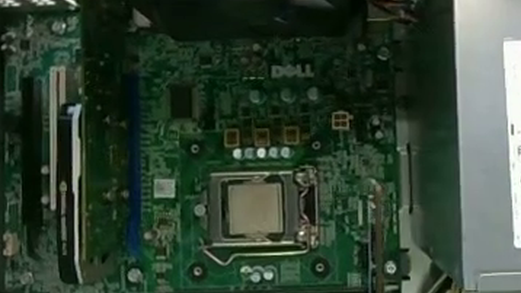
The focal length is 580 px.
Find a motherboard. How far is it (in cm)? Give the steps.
Location: (203, 193)
Opposite edges: (4, 195), (396, 203)
Size in the image = sqrt((396 - 4)**2 + (203 - 195)**2) = 392 px
Actual size ~ 24.1 cm
Depth = focal length * actual size / size in the image = 580 * 24.1 / 392 = 35.7 cm
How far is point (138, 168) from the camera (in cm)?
35.2
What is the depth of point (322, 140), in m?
0.357
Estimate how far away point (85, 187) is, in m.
0.284
